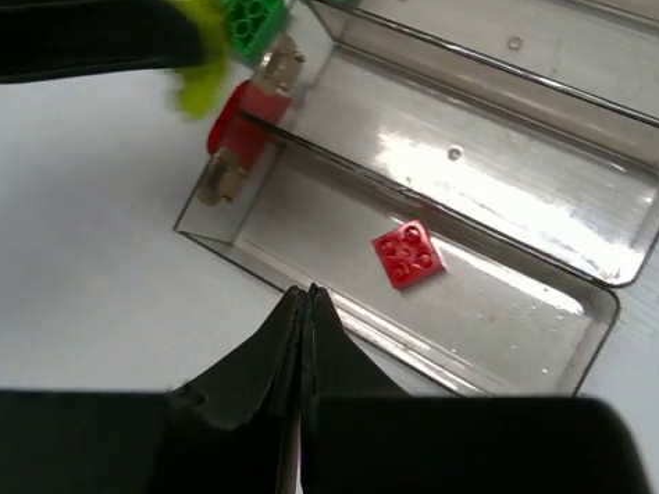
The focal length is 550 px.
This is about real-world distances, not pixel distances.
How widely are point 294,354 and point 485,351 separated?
0.790 feet

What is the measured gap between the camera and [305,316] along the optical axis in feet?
0.397

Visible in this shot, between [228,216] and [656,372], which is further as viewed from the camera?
[228,216]

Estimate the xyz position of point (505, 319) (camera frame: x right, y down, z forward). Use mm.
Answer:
(102, 42, 314)

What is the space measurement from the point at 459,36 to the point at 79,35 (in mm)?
239

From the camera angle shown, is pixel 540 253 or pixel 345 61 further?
pixel 345 61

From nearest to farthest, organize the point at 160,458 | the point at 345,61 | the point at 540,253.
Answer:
the point at 160,458 → the point at 540,253 → the point at 345,61

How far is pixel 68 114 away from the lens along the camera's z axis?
0.437 m

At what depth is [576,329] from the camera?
30.1cm

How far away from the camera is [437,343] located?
12.78 inches

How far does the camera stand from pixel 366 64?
0.362 meters

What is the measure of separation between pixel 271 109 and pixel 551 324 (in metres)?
0.210

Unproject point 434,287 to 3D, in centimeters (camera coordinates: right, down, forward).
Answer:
(6.3, 2.4, 32.9)

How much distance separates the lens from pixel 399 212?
342mm

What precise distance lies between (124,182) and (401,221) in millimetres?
214

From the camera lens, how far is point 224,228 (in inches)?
14.13

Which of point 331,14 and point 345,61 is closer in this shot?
point 331,14

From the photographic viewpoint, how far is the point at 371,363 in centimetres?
9.3

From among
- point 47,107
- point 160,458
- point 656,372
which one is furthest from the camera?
point 47,107

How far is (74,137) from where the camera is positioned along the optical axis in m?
0.432

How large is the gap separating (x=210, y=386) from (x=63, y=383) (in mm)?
378

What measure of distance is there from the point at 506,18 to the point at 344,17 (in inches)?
4.01

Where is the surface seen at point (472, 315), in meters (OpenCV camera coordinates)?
(0.084, 0.040, 0.320)
